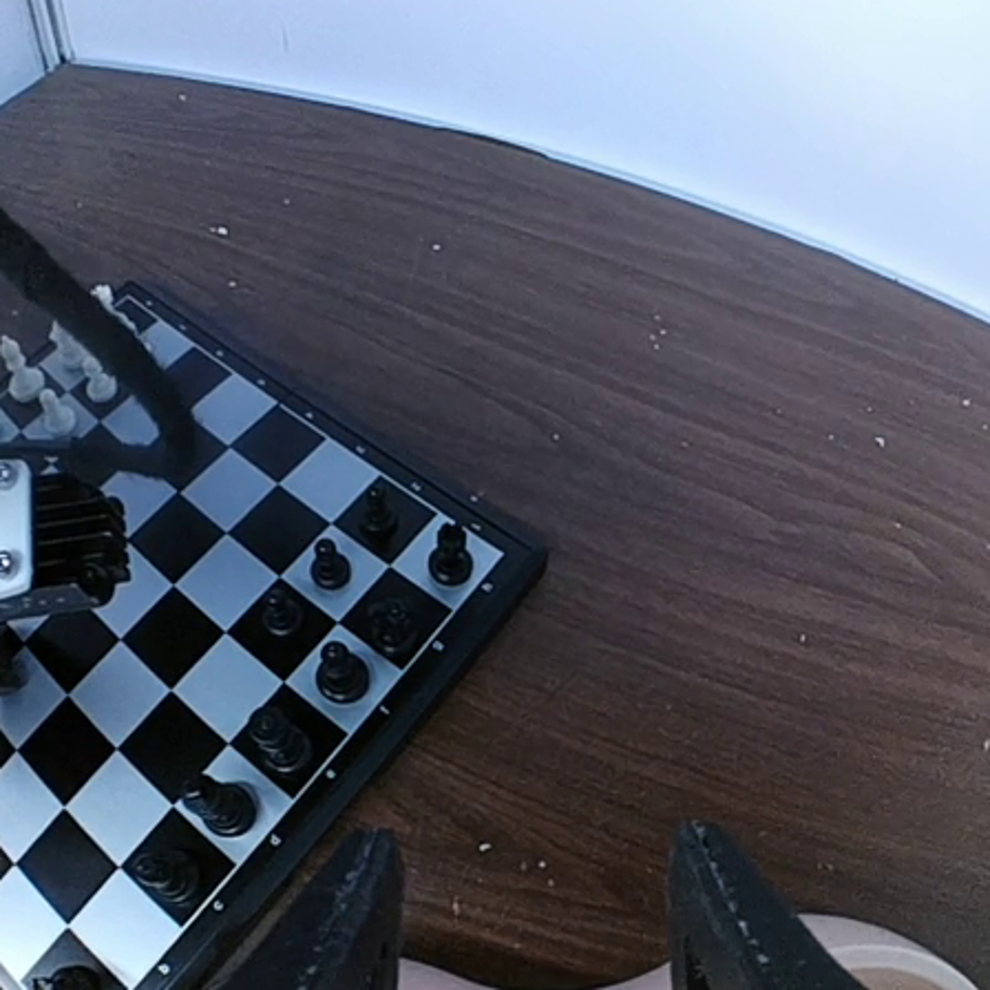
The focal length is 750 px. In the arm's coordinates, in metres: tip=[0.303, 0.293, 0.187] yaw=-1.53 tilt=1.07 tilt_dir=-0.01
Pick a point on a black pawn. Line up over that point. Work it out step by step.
Black pawn: at (219, 805)
Where the gripper would land: (495, 921)
Gap right in the picture ~ -0.094 m
Gap up in the picture ~ 0.032 m
Picture right, in the arm's axes = (cos(yaw), sin(yaw)) = (cos(-1.53), sin(-1.53)) = (0.041, -0.999)
Picture up, in the arm's axes = (-sin(yaw), cos(yaw)) = (0.999, 0.041)
Move = gap right * picture right + gap up * picture up = -0.094 * (0.041, -0.999) + 0.032 * (0.999, 0.041) = (0.028, 0.095) m
Goal = tip + move = (0.303, 0.293) + (0.028, 0.095) = (0.331, 0.388) m
Length of the move = sqrt(0.028**2 + 0.095**2) = 0.099 m
Lined up to begin with (within 0.02 m)? 0.099 >= 0.02, so no
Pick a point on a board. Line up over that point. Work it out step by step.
Board: at (18, 805)
Where the gripper would land: (495, 921)
Gap right in the picture ~ -0.179 m
Gap up in the picture ~ 0.020 m
Picture right, in the arm's axes = (cos(yaw), sin(yaw)) = (cos(-1.53), sin(-1.53)) = (0.041, -0.999)
Picture up, in the arm's axes = (-sin(yaw), cos(yaw)) = (0.999, 0.041)
Move = gap right * picture right + gap up * picture up = -0.179 * (0.041, -0.999) + 0.020 * (0.999, 0.041) = (0.013, 0.180) m
Goal = tip + move = (0.303, 0.293) + (0.013, 0.180) = (0.316, 0.473) m
Length of the move = sqrt(0.013**2 + 0.180**2) = 0.180 m
Lined up to begin with (within 0.02 m)? 0.180 >= 0.02, so no
